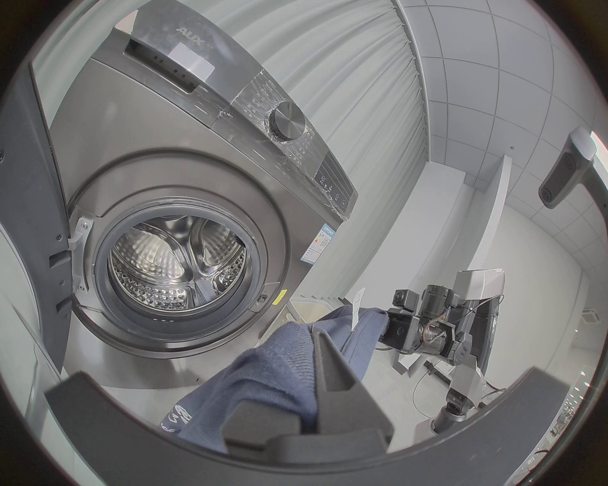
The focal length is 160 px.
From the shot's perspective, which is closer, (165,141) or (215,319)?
(165,141)

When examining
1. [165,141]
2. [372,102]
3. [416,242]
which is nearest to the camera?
[165,141]

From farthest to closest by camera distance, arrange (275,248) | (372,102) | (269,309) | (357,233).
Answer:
1. (357,233)
2. (372,102)
3. (269,309)
4. (275,248)

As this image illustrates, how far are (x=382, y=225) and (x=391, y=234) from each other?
0.417m

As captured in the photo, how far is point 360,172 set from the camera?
1.300 metres

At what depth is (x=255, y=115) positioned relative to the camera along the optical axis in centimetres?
19.1

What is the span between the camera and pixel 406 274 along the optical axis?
7.112 ft

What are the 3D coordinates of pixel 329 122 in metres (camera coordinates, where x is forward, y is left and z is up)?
(0.886, -0.161, 0.752)

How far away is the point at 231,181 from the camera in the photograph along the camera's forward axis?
23.7cm

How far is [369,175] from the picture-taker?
55.29 inches

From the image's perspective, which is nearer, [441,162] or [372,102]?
[372,102]

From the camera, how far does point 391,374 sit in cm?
121.4

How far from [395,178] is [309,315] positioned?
1816mm

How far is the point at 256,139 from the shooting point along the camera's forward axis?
8.49 inches

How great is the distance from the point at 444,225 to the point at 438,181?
79.2cm

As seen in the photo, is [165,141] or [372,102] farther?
[372,102]

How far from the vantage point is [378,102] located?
102.1 cm

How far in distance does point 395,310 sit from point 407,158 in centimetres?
227.5

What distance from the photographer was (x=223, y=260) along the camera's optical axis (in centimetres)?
62.7

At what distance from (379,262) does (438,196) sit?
148.0 centimetres

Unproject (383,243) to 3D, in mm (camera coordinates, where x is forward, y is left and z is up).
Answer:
(2427, -1262, -11)

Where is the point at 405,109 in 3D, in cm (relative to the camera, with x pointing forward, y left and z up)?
(127.7, -109.5, 142.6)

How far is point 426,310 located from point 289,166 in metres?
0.351
